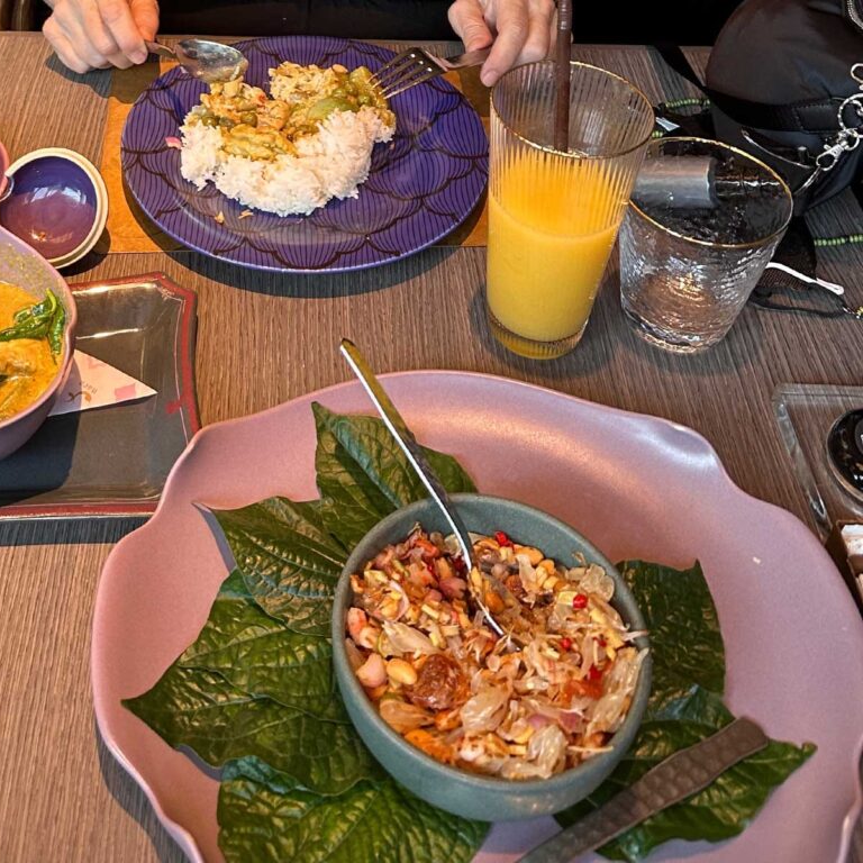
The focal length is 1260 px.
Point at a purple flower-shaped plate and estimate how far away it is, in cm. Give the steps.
Pixel: (336, 229)
Edge pixels: (126, 171), (484, 174)
Apparent span = √((484 - 126)² + (174 - 171)²) = 358 px
True span ≈ 22.4 cm
Distance from the camera = focal length · true span / apparent span = 1260 · 22.4 / 358 = 78.8 cm
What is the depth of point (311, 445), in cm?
64.1
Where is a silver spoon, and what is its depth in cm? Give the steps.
Pixel: (416, 463)
Edge pixels: (348, 341), (510, 644)
Apparent span = √((510 - 348)² + (644 - 341)²) = 344 px
True span ≈ 16.0 cm
Distance from the camera = focal length · true span / apparent span = 1260 · 16.0 / 344 = 58.6 cm
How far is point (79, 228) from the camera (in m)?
0.771
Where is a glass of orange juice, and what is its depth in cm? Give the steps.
Pixel: (556, 200)
Edge pixels: (528, 354), (581, 64)
Apparent span = √((581 - 528)² + (354 - 64)²) = 295 px
True span ≈ 15.9 cm
Distance from the camera = focal length · true span / apparent span = 1260 · 15.9 / 295 = 67.9 cm
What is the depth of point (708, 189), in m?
0.697
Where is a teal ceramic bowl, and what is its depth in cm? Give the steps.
Pixel: (428, 769)
Edge pixels: (463, 494), (497, 819)
Apparent span = √((497 - 463)² + (819 - 494)²) = 327 px
True span ≈ 13.2 cm
Distance from the camera = focal length · true span / apparent span = 1260 · 13.2 / 327 = 50.9 cm
